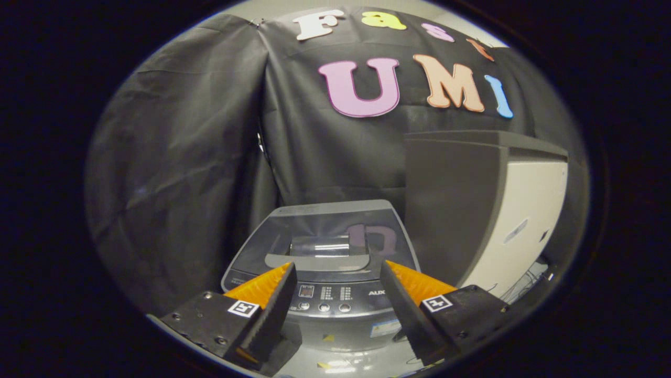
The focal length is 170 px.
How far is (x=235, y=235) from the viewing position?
1.631 feet

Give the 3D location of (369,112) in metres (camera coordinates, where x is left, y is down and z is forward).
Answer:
(-0.099, -0.334, 0.526)

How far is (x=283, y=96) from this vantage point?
20.14 inches

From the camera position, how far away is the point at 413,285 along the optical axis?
9.5 cm

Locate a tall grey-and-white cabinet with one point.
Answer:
(487,209)

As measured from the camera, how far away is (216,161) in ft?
1.374

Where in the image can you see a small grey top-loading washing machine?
[325, 300]

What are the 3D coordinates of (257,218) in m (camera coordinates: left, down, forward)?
(0.305, 0.094, 0.576)

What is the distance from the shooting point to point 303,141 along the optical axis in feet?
1.927

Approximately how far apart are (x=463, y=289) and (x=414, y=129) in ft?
1.982

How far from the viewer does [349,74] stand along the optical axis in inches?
18.28

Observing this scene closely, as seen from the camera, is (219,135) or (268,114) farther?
(268,114)

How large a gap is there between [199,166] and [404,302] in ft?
1.834

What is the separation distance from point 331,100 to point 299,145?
22.1 centimetres

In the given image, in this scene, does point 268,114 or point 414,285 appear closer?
point 414,285

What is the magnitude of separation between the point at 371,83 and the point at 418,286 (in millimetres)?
650

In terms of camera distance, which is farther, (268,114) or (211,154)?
(268,114)

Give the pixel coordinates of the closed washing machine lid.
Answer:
(321, 238)

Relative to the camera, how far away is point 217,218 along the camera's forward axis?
1.413 ft

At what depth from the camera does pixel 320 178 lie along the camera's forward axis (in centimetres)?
64.0
